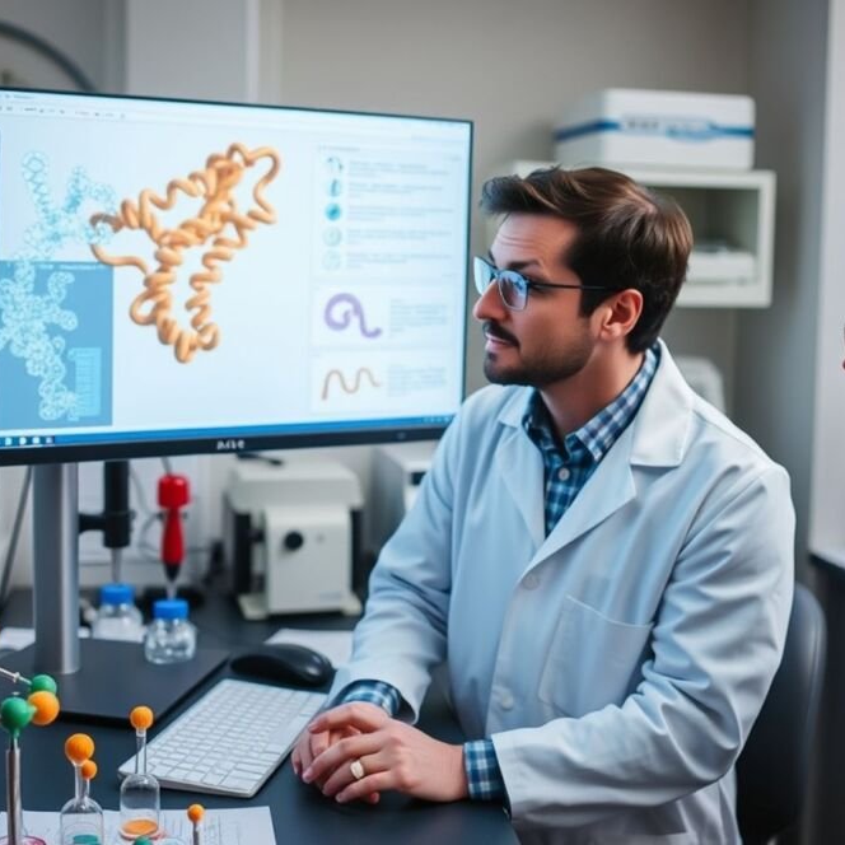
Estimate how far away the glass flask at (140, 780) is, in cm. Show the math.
Edges: (140, 705), (140, 838)
Actual span ≈ 11.6 cm
Span in the image = 838 - 705 = 133 px
Focal length ≈ 1200 px
Distance from the camera = focal length × actual span / span in the image = 1200 × 11.6 / 133 = 104.7 cm
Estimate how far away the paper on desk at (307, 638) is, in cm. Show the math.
Edges: (264, 642), (352, 645)
Actual span ≈ 13.1 cm
Span in the image = √((352 - 264)² + (645 - 642)²) = 88 px
Distance from the camera = focal length × actual span / span in the image = 1200 × 13.1 / 88 = 178.6 cm
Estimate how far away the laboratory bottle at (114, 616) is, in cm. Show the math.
Edges: (117, 582), (117, 640)
Actual span ≈ 8.3 cm
Span in the image = 640 - 582 = 58 px
Distance from the camera = focal length × actual span / span in the image = 1200 × 8.3 / 58 = 171.7 cm
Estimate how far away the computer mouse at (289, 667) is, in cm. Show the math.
Edges: (233, 658), (333, 677)
Actual span ≈ 12.6 cm
Span in the image = √((333 - 233)² + (677 - 658)²) = 102 px
Distance from the camera = focal length × actual span / span in the image = 1200 × 12.6 / 102 = 148.2 cm
